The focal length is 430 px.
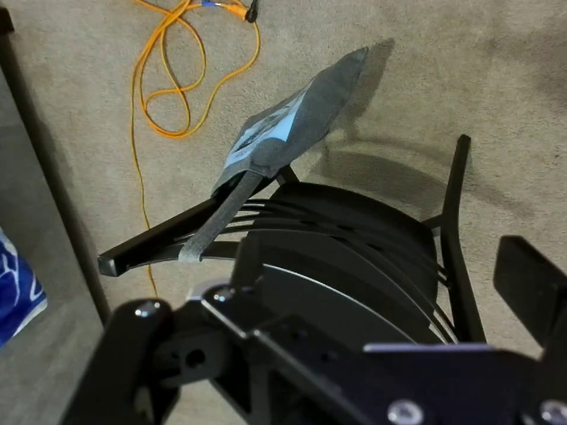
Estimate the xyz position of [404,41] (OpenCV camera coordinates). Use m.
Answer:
(0.313, -0.440, 1.104)

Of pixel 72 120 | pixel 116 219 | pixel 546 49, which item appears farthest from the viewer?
pixel 116 219

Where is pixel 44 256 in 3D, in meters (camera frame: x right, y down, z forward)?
(-0.885, 0.164, 1.649)

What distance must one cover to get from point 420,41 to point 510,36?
0.681ft

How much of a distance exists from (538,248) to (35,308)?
5.129ft

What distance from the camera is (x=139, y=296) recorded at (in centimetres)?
194.4

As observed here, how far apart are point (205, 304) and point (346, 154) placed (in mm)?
1239

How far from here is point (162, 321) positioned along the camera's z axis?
10.4 centimetres

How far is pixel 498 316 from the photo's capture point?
1.39 m

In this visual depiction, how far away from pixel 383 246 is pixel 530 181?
0.78m

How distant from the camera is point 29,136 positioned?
5.708ft

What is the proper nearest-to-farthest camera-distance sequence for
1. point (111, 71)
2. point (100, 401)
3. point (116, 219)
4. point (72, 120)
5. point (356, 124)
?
point (100, 401)
point (356, 124)
point (111, 71)
point (72, 120)
point (116, 219)

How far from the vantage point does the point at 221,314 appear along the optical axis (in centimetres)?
10.7

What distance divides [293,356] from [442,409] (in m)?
0.03

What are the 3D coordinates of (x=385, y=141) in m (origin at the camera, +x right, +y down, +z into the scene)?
(0.298, -0.207, 1.249)

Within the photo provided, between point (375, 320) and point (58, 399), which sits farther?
point (58, 399)

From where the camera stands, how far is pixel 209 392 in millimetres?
2099

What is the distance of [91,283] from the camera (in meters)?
2.04

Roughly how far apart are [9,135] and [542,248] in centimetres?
174.5

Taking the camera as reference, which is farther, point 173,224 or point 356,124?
point 356,124

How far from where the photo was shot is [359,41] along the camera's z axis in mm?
1146

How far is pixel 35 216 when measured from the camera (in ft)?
5.30

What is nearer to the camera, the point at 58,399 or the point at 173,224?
the point at 173,224
